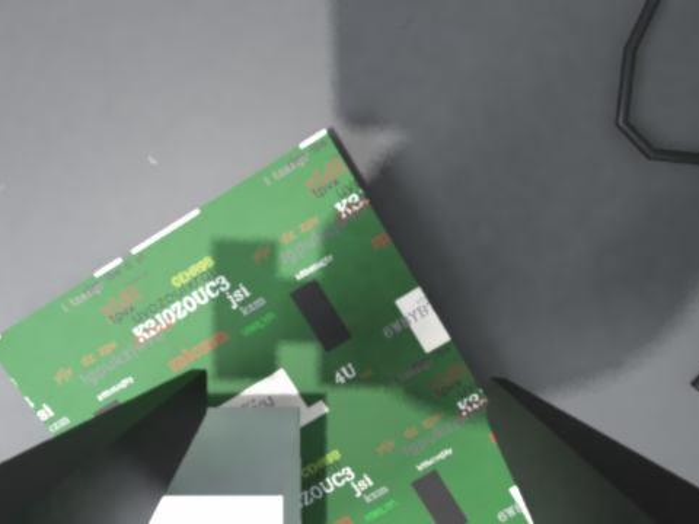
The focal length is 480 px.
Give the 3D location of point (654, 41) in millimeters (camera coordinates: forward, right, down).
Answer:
(148, 94, -68)

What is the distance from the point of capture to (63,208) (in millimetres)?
153

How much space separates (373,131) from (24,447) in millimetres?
158

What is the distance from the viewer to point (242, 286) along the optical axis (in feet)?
0.478

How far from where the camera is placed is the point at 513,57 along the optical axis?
0.487ft

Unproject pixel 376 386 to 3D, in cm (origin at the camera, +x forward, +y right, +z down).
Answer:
(15.1, 0.9, 3.9)

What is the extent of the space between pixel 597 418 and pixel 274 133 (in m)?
0.144

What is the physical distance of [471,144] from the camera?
152mm

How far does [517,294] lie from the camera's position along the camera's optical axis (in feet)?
0.520

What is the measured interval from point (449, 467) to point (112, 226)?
13.3 centimetres

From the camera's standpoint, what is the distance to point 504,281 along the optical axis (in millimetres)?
158

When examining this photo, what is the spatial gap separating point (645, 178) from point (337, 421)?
12.5 centimetres

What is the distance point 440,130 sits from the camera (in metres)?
0.151

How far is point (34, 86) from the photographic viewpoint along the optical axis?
148 mm
